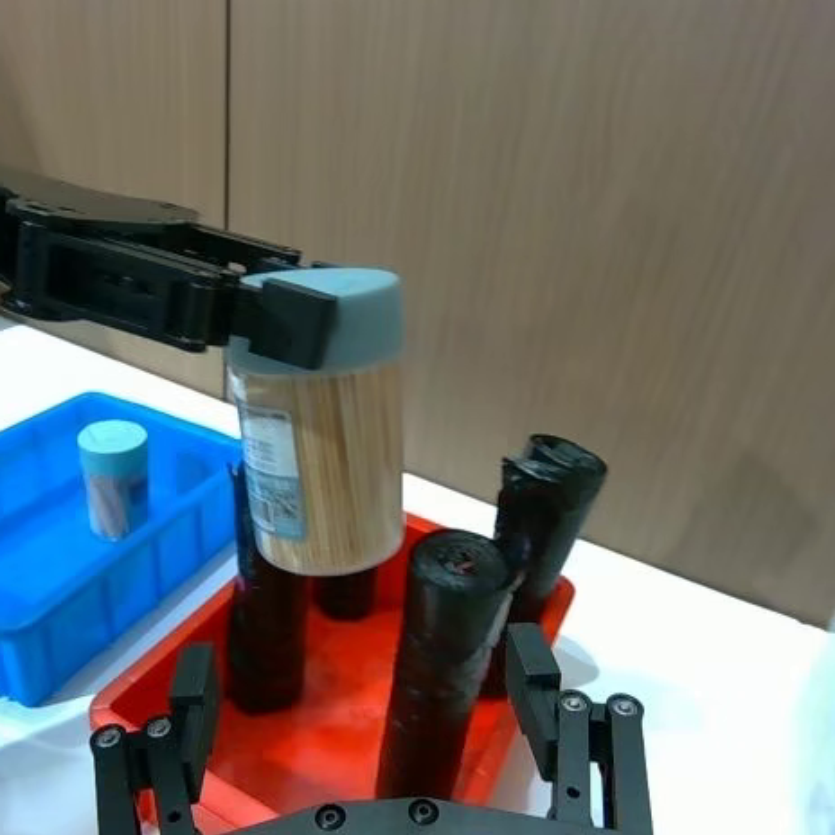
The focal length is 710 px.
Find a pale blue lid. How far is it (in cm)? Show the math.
Pixel: (116, 450)
Opposite edges: (80, 448), (146, 448)
Apparent size = 146 - 80 = 66 px
True size: about 4.6 cm
Depth = focal length * true size / apparent size = 710 * 4.6 / 66 = 49.5 cm
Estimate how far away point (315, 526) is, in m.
0.201
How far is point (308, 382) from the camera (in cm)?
18.4
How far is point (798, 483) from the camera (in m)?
0.507
